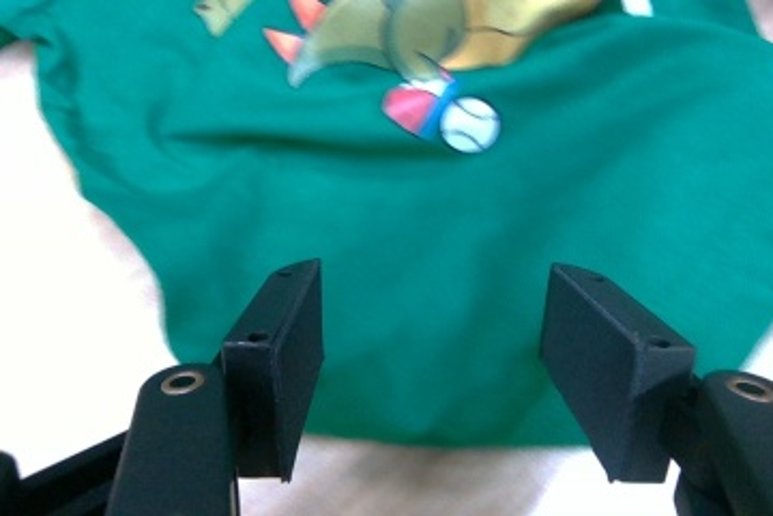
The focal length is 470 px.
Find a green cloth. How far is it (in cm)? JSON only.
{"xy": [653, 177], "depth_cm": 12.8}
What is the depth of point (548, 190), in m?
0.135
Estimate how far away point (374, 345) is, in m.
0.128
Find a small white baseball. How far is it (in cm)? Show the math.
Position in the image: (471, 121)
Opposite edges: (441, 124), (499, 124)
Apparent span = 499 - 441 = 58 px
Real span ~ 1.9 cm
Distance from the camera = focal length * real span / apparent span = 470 * 1.9 / 58 = 15.4 cm
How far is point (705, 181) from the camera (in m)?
0.131
